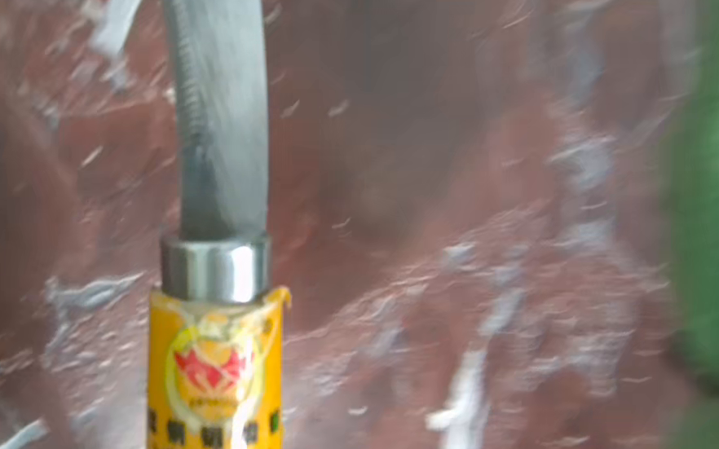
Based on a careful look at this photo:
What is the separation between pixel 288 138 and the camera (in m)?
0.163

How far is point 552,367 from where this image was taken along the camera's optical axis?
25.0cm

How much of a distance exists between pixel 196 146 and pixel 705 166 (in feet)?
0.271

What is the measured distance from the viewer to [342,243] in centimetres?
17.7

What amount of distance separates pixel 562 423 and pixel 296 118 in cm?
17.2

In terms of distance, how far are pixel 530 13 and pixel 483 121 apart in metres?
0.048

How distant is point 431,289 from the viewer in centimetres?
20.4

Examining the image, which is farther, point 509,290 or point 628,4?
point 628,4

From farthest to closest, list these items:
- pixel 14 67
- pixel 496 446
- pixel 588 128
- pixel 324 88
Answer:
pixel 588 128
pixel 496 446
pixel 324 88
pixel 14 67

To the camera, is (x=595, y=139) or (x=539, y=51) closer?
(x=539, y=51)

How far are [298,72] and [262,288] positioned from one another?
10.9cm

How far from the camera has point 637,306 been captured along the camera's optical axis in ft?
0.954

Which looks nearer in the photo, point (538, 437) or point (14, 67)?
point (14, 67)

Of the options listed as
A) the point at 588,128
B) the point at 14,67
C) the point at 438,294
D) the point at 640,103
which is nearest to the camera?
the point at 14,67

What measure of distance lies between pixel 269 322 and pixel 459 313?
15.4 centimetres

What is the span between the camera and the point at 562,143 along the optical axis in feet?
0.826

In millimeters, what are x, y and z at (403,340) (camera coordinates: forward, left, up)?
(196, -13, -37)

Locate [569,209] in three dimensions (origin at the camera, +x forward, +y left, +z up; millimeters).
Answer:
(256, -80, 6)

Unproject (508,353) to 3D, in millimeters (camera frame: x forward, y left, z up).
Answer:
(231, -53, -46)

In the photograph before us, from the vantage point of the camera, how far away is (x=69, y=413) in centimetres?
12.1

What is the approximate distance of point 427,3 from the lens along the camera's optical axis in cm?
20.0

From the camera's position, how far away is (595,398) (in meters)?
0.271

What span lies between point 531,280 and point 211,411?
19.5cm
